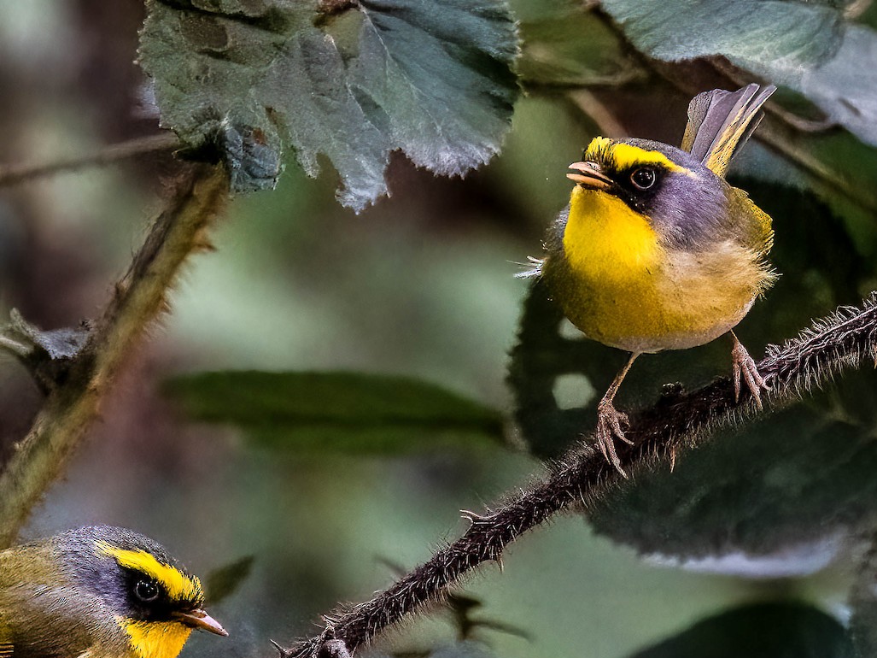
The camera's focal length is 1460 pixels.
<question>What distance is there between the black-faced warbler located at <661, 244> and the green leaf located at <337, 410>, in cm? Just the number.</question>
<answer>9.8</answer>
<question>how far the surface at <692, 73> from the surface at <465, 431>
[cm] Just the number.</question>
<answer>10.0</answer>
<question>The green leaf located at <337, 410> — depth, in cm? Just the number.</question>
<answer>34.4</answer>
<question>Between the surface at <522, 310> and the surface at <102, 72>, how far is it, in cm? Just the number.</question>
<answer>11.2</answer>
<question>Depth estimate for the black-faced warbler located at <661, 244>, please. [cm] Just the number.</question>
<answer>28.5</answer>
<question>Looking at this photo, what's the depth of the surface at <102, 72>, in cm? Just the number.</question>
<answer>33.6</answer>
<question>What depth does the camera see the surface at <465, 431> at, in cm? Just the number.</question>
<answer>34.4</answer>
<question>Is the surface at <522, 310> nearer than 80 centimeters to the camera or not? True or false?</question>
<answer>true</answer>
